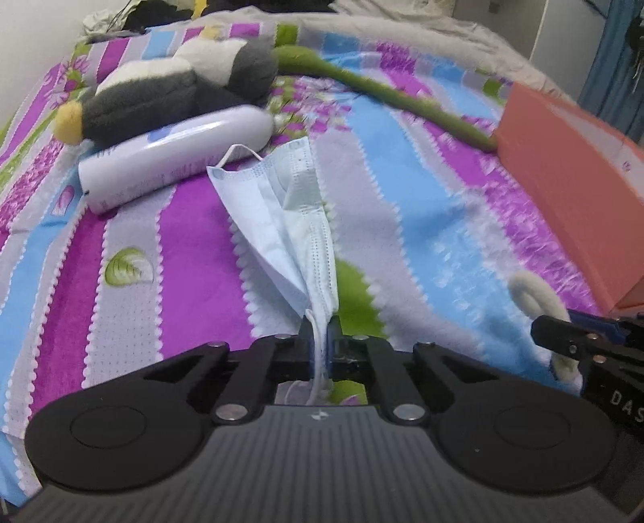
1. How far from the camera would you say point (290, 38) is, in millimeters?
514
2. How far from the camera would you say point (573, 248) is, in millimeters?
227
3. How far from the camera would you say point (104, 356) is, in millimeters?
155
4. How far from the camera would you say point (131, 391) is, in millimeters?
58
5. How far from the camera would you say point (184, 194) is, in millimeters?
266
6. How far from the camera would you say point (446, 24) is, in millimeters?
757
